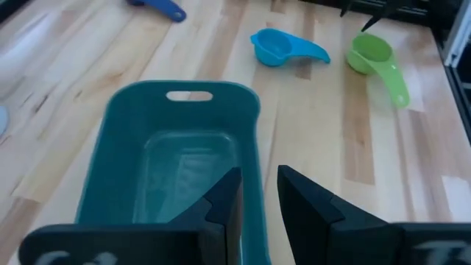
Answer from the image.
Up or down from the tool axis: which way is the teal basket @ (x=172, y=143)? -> In the tool frame, the vertical direction toward the teal basket @ (x=172, y=143) is down.
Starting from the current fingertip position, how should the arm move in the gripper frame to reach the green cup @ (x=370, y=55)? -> Seen from the gripper's frame, the fingertips reach the green cup @ (x=370, y=55) by moving 8.0 inches to the right, 1.8 inches up and 12.1 inches forward.
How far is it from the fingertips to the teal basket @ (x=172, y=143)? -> The separation between the fingertips and the teal basket measures 8.0 inches.
